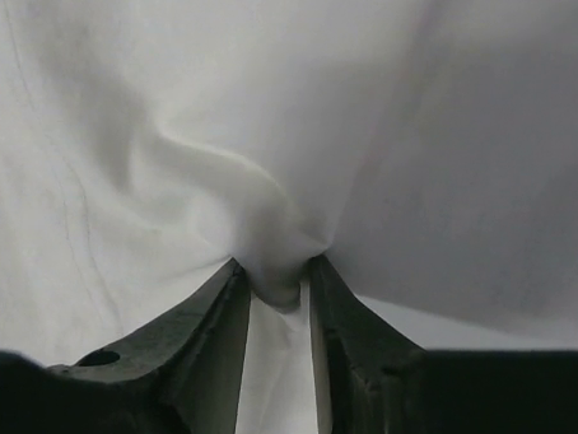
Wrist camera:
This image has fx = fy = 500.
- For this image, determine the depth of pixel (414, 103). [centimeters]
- 12.1 centimeters
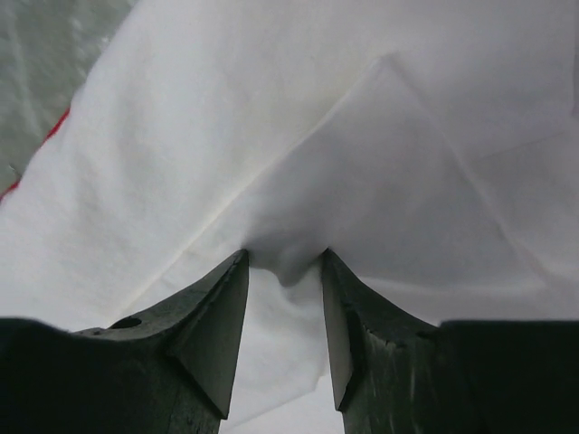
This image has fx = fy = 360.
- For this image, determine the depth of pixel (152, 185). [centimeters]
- 14.7 centimeters
